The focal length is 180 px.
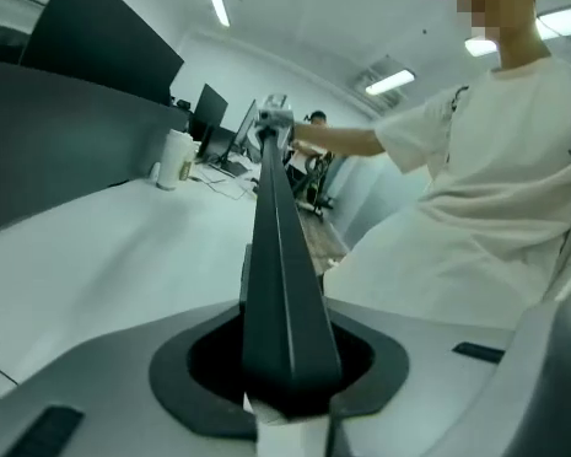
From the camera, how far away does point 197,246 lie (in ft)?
1.282

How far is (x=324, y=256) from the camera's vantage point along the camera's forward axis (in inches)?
111.08

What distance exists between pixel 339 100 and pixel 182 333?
15.155 ft

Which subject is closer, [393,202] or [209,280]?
[209,280]

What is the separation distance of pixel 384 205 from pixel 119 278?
329.2cm

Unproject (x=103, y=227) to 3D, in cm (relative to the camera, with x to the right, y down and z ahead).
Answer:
(-35.3, 0.9, 27.1)

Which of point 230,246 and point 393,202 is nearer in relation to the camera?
point 230,246

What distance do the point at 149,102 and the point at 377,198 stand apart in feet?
11.079

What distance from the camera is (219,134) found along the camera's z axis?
1.082 meters

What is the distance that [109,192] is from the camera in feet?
1.185

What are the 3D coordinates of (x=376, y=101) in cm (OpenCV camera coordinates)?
(201.8, -266.9, 326.8)

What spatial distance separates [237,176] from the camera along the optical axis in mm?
1108

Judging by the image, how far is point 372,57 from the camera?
2316 millimetres

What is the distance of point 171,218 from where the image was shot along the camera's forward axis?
0.425 meters

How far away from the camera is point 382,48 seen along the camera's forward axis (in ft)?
6.654

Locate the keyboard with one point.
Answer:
[37,452]

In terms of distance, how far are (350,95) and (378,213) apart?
8.507 feet

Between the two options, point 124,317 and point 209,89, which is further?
point 209,89
